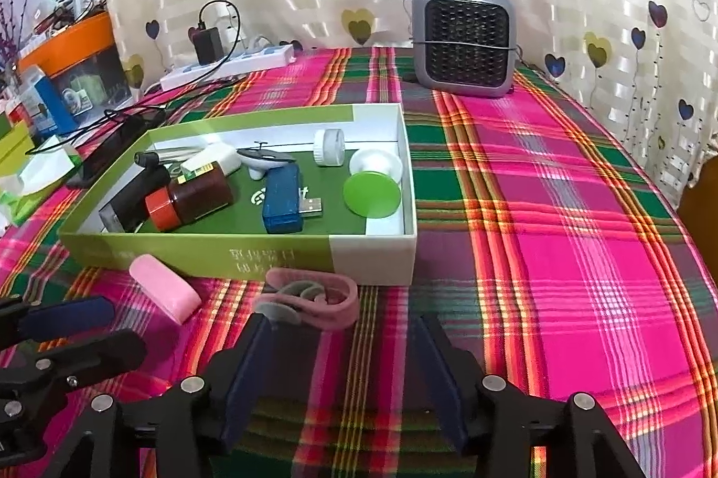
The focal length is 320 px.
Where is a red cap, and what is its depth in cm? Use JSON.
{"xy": [159, 206], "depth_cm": 18.1}
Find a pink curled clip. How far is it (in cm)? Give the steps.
Position in the image: (322, 300)
Endpoints: (276, 291), (359, 308)
Span in pixels = sqrt((359 - 276)^2 + (308 - 291)^2) = 85 px
Actual span ≈ 3.9 cm
Distance from the camera = focal length * actual span / span in pixels = 320 * 3.9 / 85 = 14.7 cm
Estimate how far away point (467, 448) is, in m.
0.06
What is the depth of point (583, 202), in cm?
18.6
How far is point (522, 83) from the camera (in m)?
0.37
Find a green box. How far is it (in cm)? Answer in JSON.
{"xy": [378, 258], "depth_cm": 14.2}
